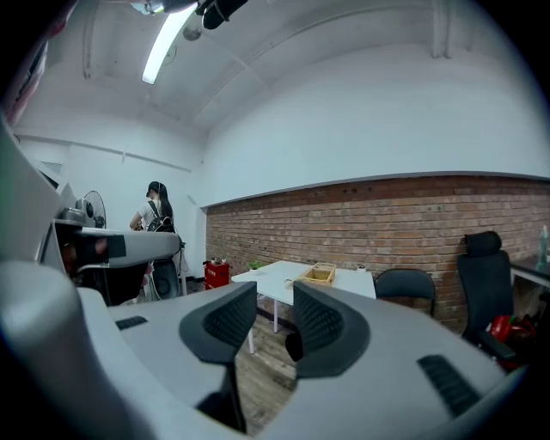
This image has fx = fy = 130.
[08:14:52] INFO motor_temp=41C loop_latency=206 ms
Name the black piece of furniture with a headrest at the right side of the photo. It is a black office chair.
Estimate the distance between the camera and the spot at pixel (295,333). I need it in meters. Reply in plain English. Looks like 0.99 m.
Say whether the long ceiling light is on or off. The ceiling light is on.
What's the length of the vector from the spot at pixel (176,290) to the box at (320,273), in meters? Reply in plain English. Roughly 1.55 m in a straight line.
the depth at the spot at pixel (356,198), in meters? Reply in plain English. It's 0.88 m away.
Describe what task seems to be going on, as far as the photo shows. The gripper is held open facing a white table with a tray on it, but no specific task is clear.
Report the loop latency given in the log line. 206 ms
